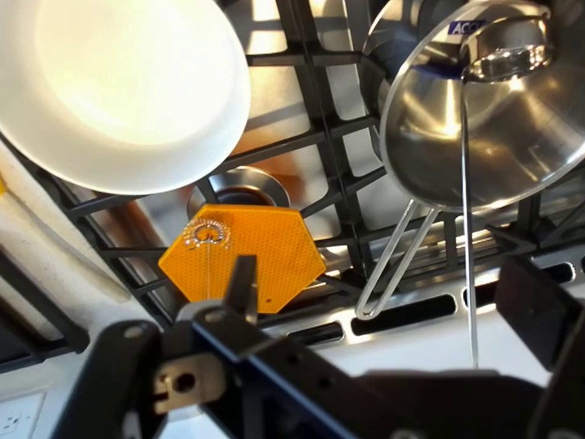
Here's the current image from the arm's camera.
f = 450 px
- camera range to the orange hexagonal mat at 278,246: 50.7cm.
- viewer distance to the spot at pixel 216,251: 49.7cm.
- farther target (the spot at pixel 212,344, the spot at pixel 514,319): The spot at pixel 514,319.
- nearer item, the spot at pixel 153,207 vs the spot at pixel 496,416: The spot at pixel 496,416.
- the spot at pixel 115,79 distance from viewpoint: 36.2cm.
